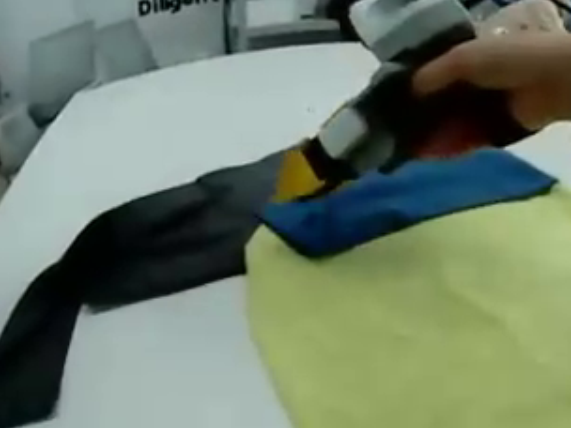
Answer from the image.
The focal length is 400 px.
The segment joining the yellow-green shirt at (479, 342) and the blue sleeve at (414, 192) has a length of 17.6cm.
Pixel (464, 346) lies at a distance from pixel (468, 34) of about 19.3cm.
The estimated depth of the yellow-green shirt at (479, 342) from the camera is 21.3cm.
